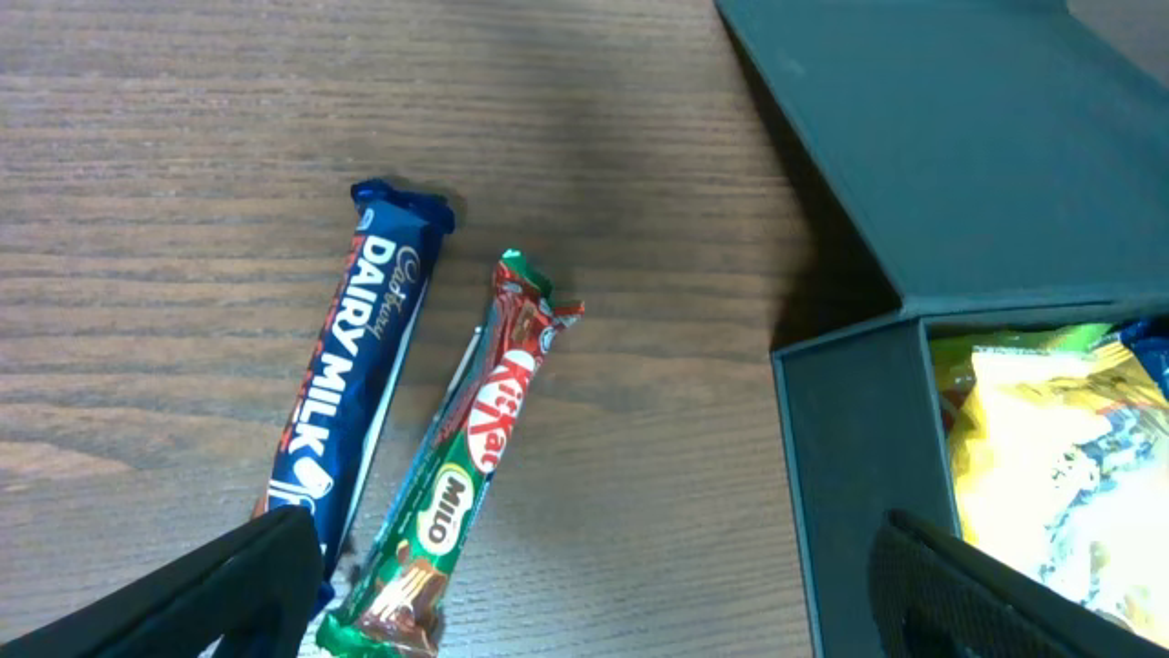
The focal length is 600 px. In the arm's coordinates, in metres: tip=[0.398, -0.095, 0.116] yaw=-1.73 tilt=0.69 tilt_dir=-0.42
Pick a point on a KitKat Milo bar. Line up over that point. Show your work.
KitKat Milo bar: pixel (464, 485)
Spot straight below the gripper: (512, 490)
Error right in the image ≈ -0.018 m
Error up in the image ≈ 0.003 m
Image right, in the arm's axes = (cos(yaw), sin(yaw)) = (cos(-1.73), sin(-1.73)) = (-0.159, -0.987)
Image up, in the arm's axes = (-sin(yaw), cos(yaw)) = (0.987, -0.159)
Move = error right × image right + error up × image up = -0.018 × (-0.159, -0.987) + 0.003 × (0.987, -0.159) = (0.006, 0.017) m
New position = tip + move = (0.398, -0.095) + (0.006, 0.017) = (0.404, -0.078) m
Distance to move = √(0.006² + 0.017²) = 0.018 m
Already lined up (within 0.02 m)? 0.018 < 0.02, so yes
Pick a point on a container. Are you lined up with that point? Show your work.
Container: pixel (859, 477)
Spot straight below the gripper: (512, 490)
Error right in the image ≈ 0.112 m
Error up in the image ≈ 0.006 m
Image right, in the arm's axes = (cos(yaw), sin(yaw)) = (cos(-1.73), sin(-1.73)) = (-0.159, -0.987)
Image up, in the arm's axes = (-sin(yaw), cos(yaw)) = (0.987, -0.159)
Move = error right × image right + error up × image up = 0.112 × (-0.159, -0.987) + 0.006 × (0.987, -0.159) = (-0.012, -0.111) m
New position = tip + move = (0.398, -0.095) + (-0.012, -0.111) = (0.386, -0.206) m
Distance to move = √((-0.012)² + (-0.111)²) = 0.112 m
Lined up (within 0.02 m)? 0.112 ≥ 0.02, so no
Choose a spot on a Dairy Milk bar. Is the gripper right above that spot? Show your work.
Dairy Milk bar: pixel (357, 395)
Spot straight below the gripper: (512, 490)
Error right in the image ≈ -0.054 m
Error up in the image ≈ 0.031 m
Image right, in the arm's axes = (cos(yaw), sin(yaw)) = (cos(-1.73), sin(-1.73)) = (-0.159, -0.987)
Image up, in the arm's axes = (-sin(yaw), cos(yaw)) = (0.987, -0.159)
Move = error right × image right + error up × image up = -0.054 × (-0.159, -0.987) + 0.031 × (0.987, -0.159) = (0.039, 0.048) m
New position = tip + move = (0.398, -0.095) + (0.039, 0.048) = (0.437, -0.047) m
Distance to move = √(0.039² + 0.048²) = 0.062 m
Lined up (within 0.02 m)? 0.062 ≥ 0.02, so no
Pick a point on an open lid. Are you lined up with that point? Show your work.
Open lid: pixel (967, 148)
Spot straight below the gripper: (512, 490)
Error right in the image ≈ 0.160 m
Error up in the image ≈ 0.126 m
Image right, in the arm's axes = (cos(yaw), sin(yaw)) = (cos(-1.73), sin(-1.73)) = (-0.159, -0.987)
Image up, in the arm's axes = (-sin(yaw), cos(yaw)) = (0.987, -0.159)
Move = error right × image right + error up × image up = 0.160 × (-0.159, -0.987) + 0.126 × (0.987, -0.159) = (0.099, -0.178) m
New position = tip + move = (0.398, -0.095) + (0.099, -0.178) = (0.497, -0.273) m
Distance to move = √(0.099² + (-0.178)²) = 0.204 m
Lined up (within 0.02 m)? 0.204 ≥ 0.02, so no
